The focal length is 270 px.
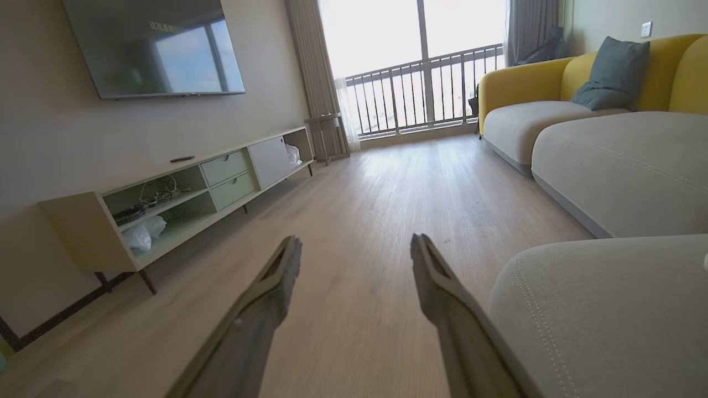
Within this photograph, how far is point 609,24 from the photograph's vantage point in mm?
1843

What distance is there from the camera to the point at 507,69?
219.0 centimetres

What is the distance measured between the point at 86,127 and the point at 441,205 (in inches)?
70.07

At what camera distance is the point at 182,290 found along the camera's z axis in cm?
116.4

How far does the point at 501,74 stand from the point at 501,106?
25.7cm

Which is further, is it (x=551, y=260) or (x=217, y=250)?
(x=217, y=250)

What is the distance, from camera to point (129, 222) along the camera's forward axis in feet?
3.679

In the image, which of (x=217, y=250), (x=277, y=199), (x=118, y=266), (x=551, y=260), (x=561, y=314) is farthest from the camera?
(x=277, y=199)

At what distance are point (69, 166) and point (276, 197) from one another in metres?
1.240

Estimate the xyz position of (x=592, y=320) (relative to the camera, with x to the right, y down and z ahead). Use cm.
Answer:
(25.8, 13.2, 28.2)

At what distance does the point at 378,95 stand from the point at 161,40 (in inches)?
89.54

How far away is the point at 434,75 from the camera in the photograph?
3114mm

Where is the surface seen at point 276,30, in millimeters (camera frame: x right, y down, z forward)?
(-788, -1735, 2793)

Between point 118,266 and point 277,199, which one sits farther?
point 277,199

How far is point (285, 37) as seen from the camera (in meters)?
2.945

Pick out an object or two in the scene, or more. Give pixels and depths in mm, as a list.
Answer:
- low TV cabinet [193,193]: 1398 mm
- dark cushion [614,72]: 1275 mm
- wall screen [154,43]: 1516 mm

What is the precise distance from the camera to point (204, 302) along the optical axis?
3.452ft

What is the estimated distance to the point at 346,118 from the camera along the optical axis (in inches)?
126.71
